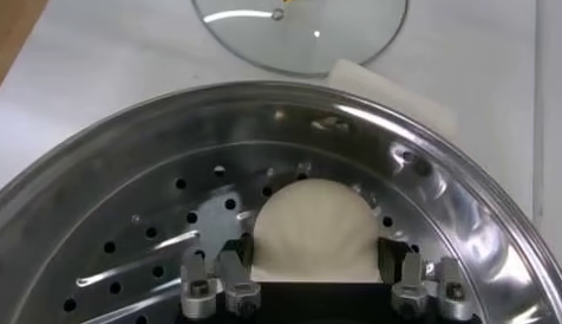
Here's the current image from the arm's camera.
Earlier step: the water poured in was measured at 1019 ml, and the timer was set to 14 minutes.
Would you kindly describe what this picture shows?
A gripper is at a pale, pleated bun over a perforated metal steamer, with part of a clear glass lid on the white surface behind it.

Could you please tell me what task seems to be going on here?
The gripper seems to be picking up or placing a bun in a metal steamer.

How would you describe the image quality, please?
Slightly soft, with bright reflections on the metal

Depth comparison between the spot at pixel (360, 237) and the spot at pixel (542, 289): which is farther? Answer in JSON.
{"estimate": "spot at pixel (360, 237)"}

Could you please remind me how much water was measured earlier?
The water was measured at 1019 ml.

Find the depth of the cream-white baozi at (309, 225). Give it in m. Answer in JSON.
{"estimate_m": 0.227}

